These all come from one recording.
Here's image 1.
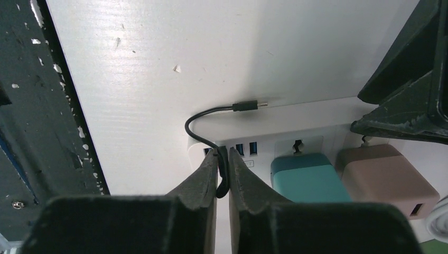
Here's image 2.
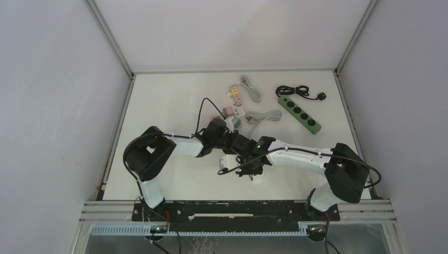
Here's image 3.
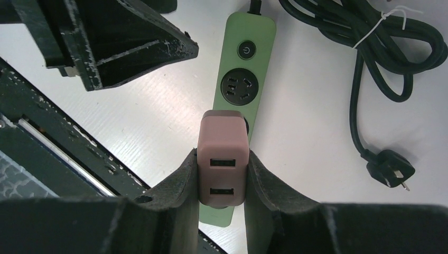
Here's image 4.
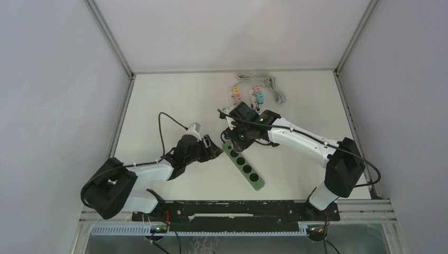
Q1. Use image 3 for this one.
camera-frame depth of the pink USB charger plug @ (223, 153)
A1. Depth: 11.3 centimetres.

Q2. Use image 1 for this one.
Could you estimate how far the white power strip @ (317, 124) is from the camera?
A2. Somewhere near 15.2 centimetres.

